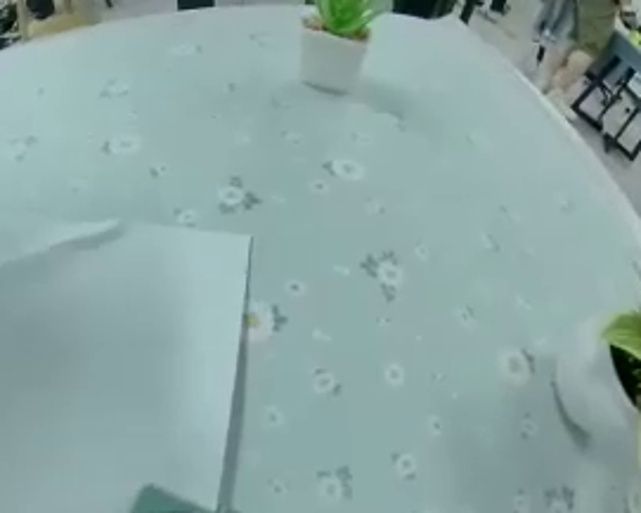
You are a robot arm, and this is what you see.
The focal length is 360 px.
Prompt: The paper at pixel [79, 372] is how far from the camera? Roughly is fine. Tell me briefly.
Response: That's 12 cm.

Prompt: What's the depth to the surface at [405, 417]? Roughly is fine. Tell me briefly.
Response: Roughly 16 cm.

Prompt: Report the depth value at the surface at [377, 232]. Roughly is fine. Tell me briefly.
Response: It's 22 cm away.

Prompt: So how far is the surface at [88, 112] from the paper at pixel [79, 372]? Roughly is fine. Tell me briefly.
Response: approx 21 cm

